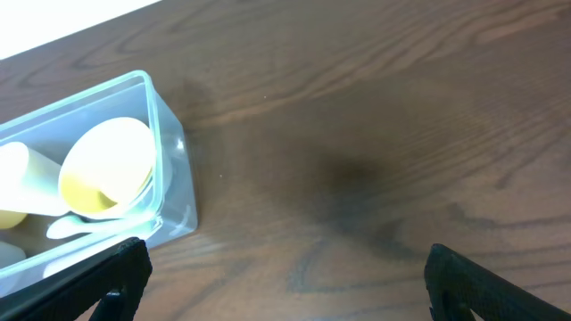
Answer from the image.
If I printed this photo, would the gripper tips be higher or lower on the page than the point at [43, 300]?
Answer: higher
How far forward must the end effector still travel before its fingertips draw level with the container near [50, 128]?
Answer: 25.9 centimeters
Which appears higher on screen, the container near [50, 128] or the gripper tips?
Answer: the container near [50, 128]
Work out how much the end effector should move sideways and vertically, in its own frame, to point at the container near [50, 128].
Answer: left 28.5 centimeters / down 4.0 centimeters
